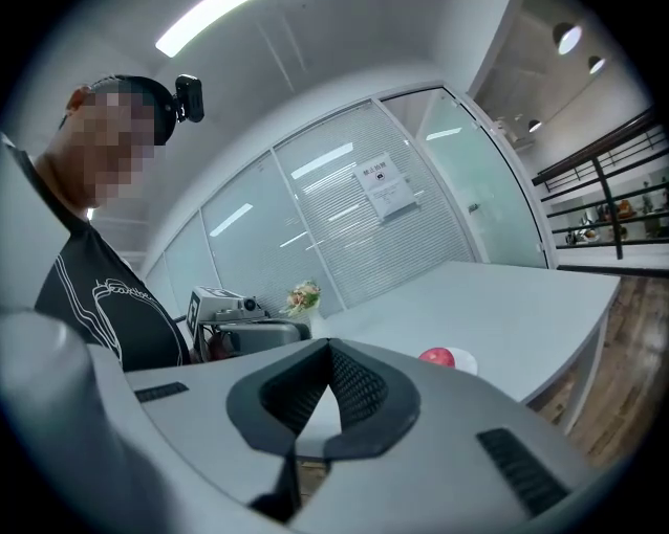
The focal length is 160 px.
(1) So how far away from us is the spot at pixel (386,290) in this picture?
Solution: Approximately 115.3 centimetres
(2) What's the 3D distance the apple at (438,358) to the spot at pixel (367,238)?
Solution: Approximately 100.5 centimetres
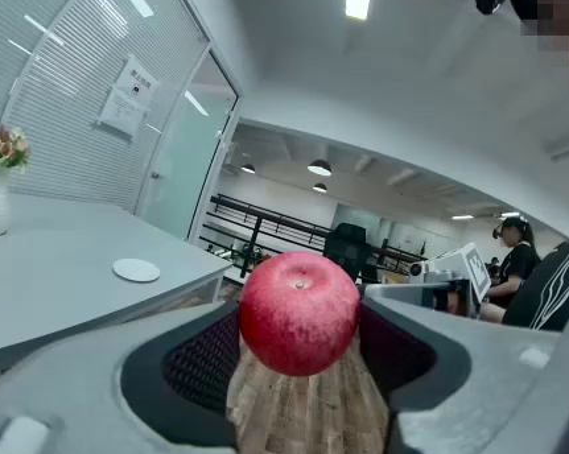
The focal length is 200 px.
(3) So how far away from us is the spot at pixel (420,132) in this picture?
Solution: Approximately 213.2 centimetres
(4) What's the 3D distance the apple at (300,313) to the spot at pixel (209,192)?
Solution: Approximately 260.9 centimetres
